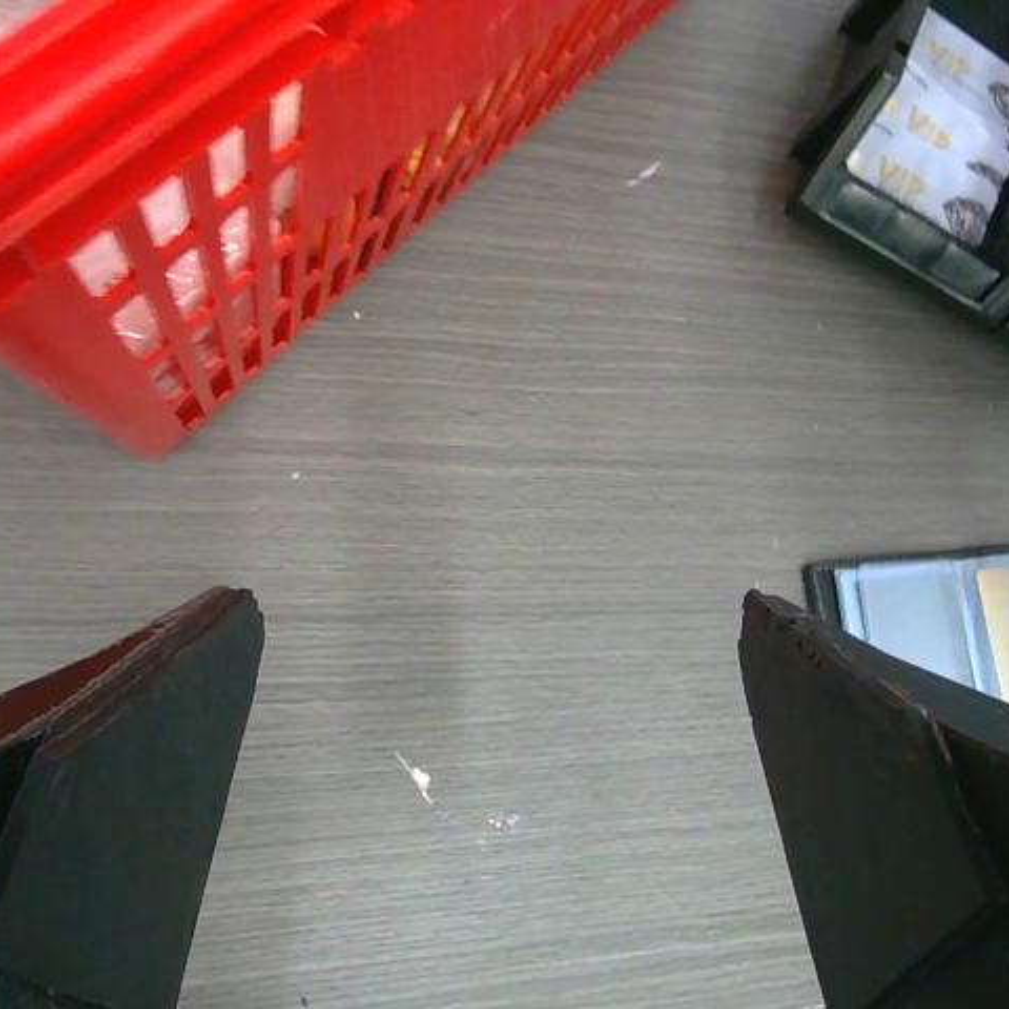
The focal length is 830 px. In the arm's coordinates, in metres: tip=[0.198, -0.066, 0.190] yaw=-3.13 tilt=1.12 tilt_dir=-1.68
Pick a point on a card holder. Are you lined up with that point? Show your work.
Card holder: pixel (904, 623)
Spot straight below the gripper: (387, 658)
Gap right in the image ~ 0.230 m
Gap up in the image ~ 0.016 m
Image right, in the arm's axes = (cos(yaw), sin(yaw)) = (cos(-3.13), sin(-3.13)) = (-1.000, -0.012)
Image up, in the arm's axes = (-sin(yaw), cos(yaw)) = (0.012, -1.000)
Move = gap right * image right + gap up * image up = 0.230 * (-1.000, -0.012) + 0.016 * (0.012, -1.000) = (-0.230, -0.019) m
Goal = tip + move = (0.198, -0.066) + (-0.230, -0.019) = (-0.032, -0.085) m
Length of the move = sqrt((-0.230)**2 + (-0.019)**2) = 0.231 m
Lined up (within 0.02 m)? 0.231 >= 0.02, so no
